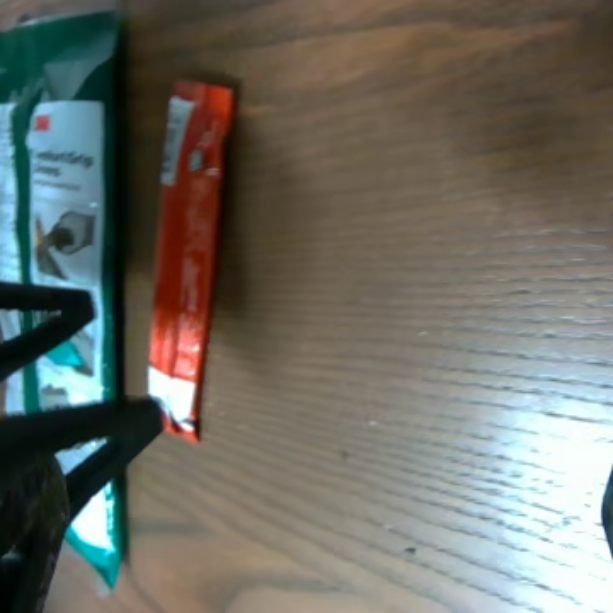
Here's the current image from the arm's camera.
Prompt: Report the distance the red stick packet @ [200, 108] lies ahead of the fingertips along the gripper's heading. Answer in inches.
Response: 6.1 inches

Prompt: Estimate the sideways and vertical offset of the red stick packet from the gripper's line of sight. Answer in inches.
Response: left by 2.0 inches and up by 2.0 inches

